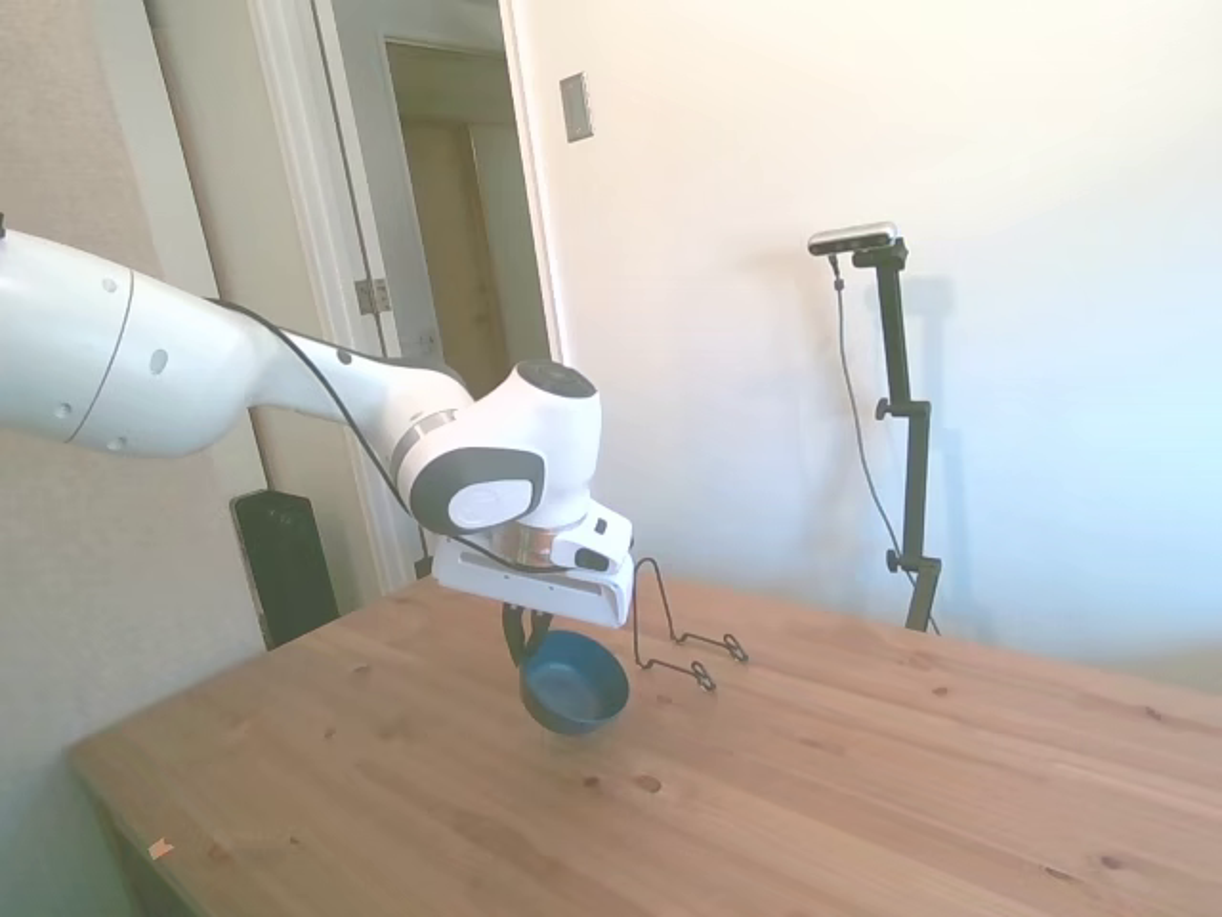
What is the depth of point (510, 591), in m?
0.735
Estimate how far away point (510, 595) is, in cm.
73.7
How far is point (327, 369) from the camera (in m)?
0.597
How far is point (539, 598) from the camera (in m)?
0.732
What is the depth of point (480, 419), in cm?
58.8
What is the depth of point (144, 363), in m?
0.417
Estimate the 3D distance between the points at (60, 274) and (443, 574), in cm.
42.2
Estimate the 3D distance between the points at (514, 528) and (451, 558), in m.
0.102
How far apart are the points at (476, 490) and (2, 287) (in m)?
0.304
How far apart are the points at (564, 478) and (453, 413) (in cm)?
10.6
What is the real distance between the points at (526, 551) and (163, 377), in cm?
32.9
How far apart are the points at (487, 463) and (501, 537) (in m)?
0.124
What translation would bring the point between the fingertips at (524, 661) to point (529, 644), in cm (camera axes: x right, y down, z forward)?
1.0, -2.6, -3.1
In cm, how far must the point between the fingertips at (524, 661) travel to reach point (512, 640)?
4.3
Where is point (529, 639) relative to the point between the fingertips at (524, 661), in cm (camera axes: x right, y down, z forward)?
1.0, -3.3, -3.6
